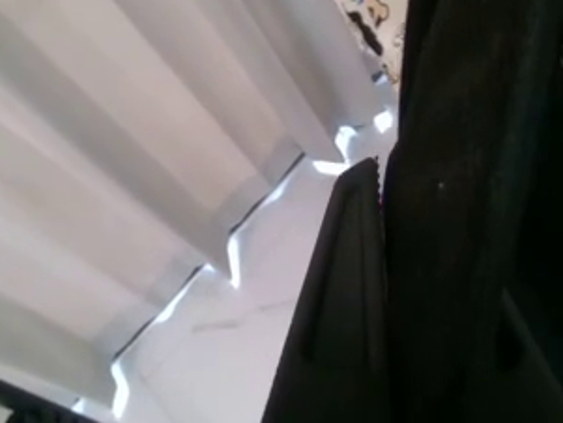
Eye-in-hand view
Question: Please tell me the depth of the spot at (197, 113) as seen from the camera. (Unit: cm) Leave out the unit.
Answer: 138

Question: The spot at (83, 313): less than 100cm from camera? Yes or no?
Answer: No

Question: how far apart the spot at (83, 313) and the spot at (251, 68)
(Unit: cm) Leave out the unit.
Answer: 69

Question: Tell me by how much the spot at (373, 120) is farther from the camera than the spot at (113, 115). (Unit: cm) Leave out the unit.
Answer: 35

